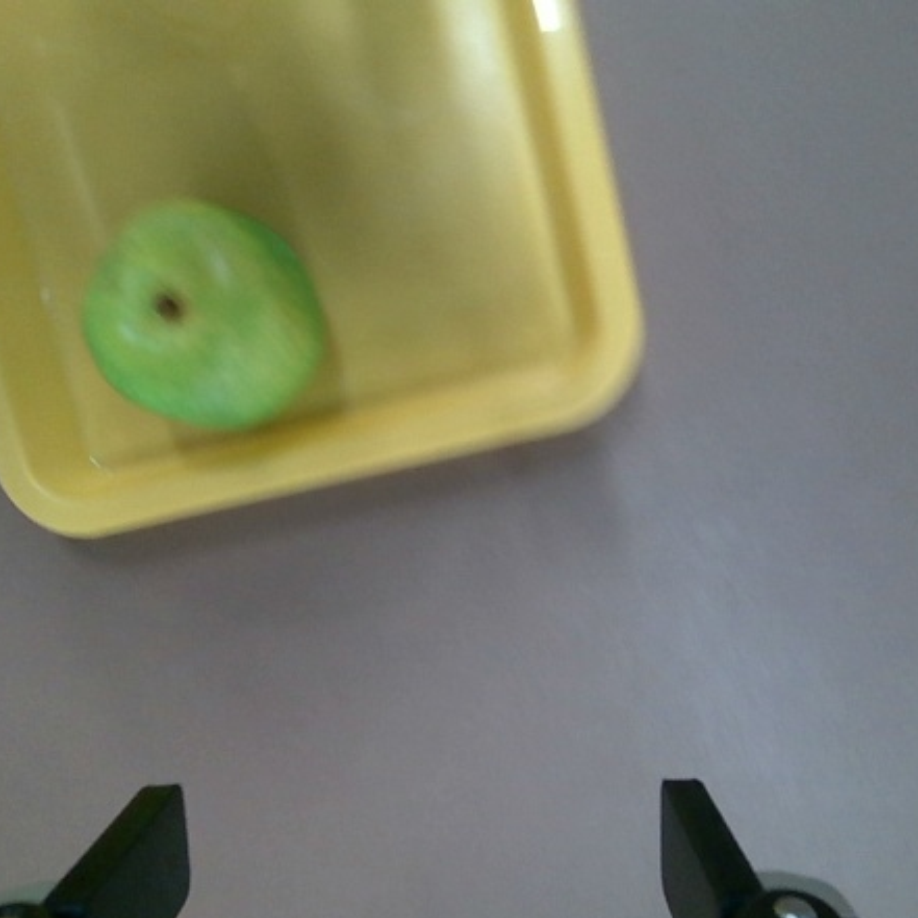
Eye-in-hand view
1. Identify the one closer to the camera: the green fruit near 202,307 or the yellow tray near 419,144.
The green fruit.
